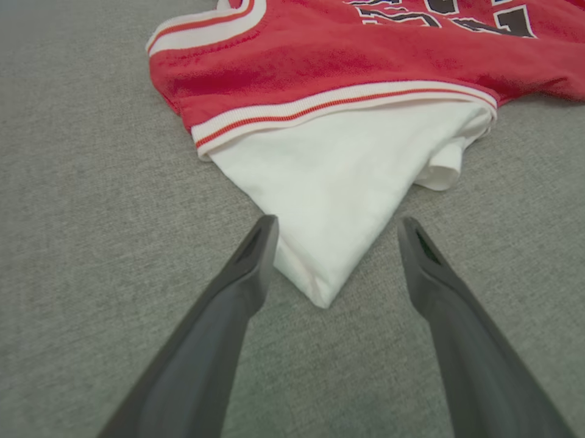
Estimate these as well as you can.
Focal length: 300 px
In this image, the depth of the white sleeve at (335, 182) is roughly 13.2 centimetres.
Measured from the camera, the point at (35, 283) is 12.0 centimetres away.
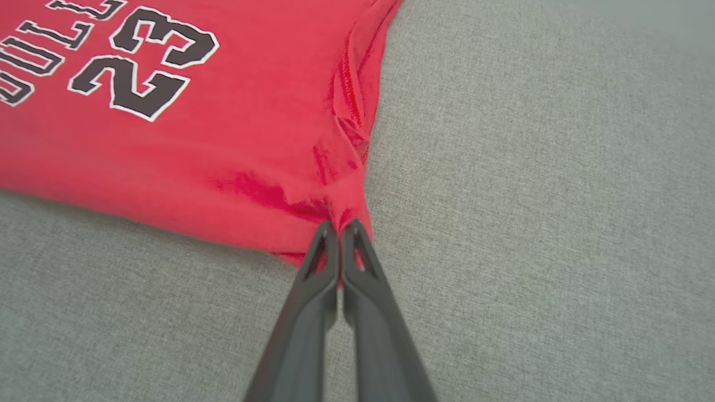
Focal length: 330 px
In this image, the depth of the garment at (179, 136) is roughly 19.7 centimetres.
Measured from the camera, the point at (535, 176) is 22.2 centimetres away.
